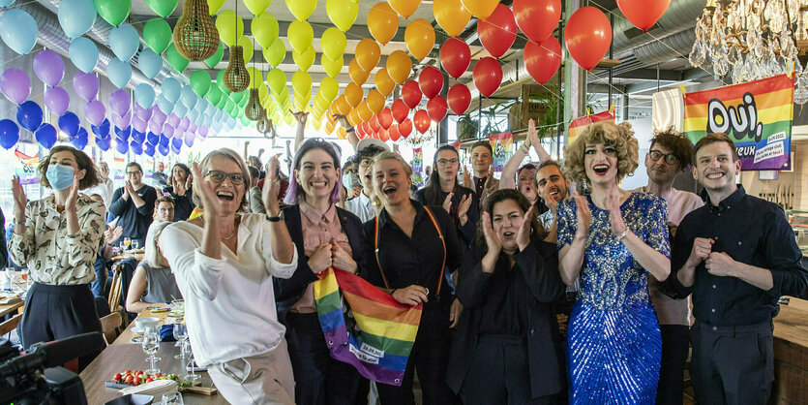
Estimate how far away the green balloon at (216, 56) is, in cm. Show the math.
Endpoints: (224, 45), (206, 65)
Real size ~ 38.8 cm
Apparent size = sqrt((224 - 206)**2 + (65 - 45)**2) = 27 px
Focal length ~ 490 px
Distance = focal length * real size / apparent size = 490 * 38.8 / 27 = 704.1 cm
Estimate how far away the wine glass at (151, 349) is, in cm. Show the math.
Endpoints: (150, 325), (152, 373)
Real size ~ 21.2 cm
Apparent size = sqrt((152 - 150)**2 + (373 - 325)**2) = 48 px
Distance = focal length * real size / apparent size = 490 * 21.2 / 48 = 216.4 cm
